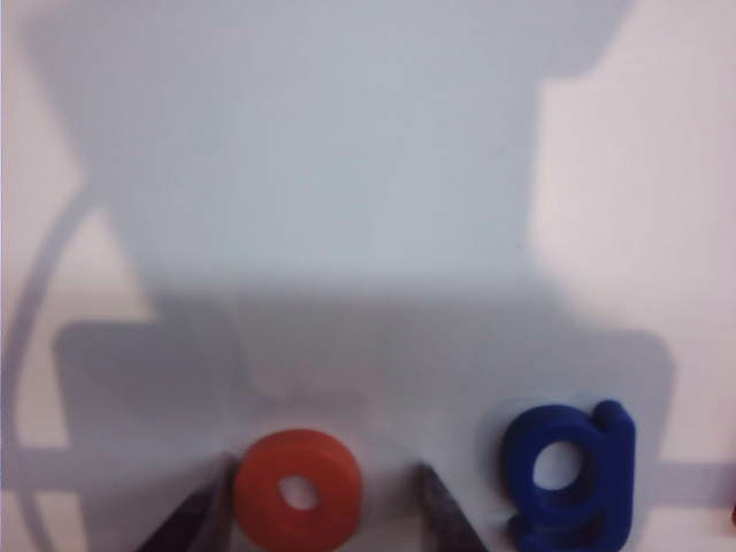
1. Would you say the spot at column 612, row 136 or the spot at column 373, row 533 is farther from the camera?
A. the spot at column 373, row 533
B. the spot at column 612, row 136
A. the spot at column 373, row 533
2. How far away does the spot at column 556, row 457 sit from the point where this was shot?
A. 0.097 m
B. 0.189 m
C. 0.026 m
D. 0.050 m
A. 0.097 m
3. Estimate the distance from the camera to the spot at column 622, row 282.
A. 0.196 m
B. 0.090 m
B. 0.090 m
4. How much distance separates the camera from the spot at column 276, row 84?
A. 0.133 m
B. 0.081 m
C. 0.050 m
B. 0.081 m
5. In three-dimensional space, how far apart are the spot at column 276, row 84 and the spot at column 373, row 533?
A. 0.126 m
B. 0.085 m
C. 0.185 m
B. 0.085 m
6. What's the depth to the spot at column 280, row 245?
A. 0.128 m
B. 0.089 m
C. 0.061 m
B. 0.089 m
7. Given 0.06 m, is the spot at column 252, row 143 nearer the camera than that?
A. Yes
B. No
B. No
